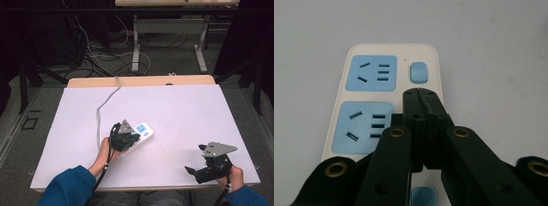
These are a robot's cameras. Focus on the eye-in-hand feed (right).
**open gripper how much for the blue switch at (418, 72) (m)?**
0.01m

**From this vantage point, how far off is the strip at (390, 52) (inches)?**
6in

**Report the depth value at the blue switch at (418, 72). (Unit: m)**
0.13m

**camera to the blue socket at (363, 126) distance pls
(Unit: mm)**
110mm

